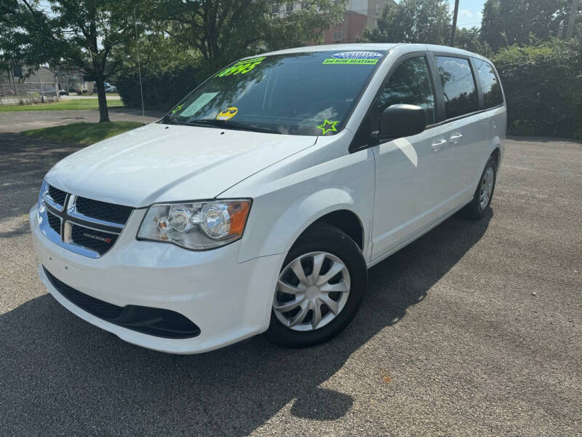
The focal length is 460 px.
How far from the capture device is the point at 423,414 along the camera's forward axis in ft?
7.70

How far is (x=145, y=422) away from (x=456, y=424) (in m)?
1.53

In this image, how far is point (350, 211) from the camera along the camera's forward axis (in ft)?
9.61

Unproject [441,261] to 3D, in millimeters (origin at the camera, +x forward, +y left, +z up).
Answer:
(4340, -1408, -406)

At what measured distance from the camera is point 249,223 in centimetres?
231

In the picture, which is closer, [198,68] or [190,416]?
[190,416]

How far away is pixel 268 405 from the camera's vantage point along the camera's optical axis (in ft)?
7.89

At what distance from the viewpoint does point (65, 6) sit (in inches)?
492

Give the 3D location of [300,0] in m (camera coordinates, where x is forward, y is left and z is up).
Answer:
(12.77, -0.27, 6.01)

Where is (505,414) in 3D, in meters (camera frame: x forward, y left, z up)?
(2.35, -1.09, -0.99)

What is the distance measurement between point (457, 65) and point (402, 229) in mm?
2012

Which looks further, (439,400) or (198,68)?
(198,68)

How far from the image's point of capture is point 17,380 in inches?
101

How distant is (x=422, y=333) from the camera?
10.2 feet

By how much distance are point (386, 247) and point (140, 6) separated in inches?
430

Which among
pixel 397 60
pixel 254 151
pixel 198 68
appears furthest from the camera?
pixel 198 68

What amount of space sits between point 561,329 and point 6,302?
157 inches

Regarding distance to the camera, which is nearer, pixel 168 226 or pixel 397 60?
pixel 168 226

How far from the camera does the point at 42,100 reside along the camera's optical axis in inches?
1481

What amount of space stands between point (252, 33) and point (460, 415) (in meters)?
10.9

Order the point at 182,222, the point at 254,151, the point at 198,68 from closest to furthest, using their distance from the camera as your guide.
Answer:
the point at 182,222, the point at 254,151, the point at 198,68

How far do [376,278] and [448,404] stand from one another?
5.31ft

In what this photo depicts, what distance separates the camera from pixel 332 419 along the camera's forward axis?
7.58ft
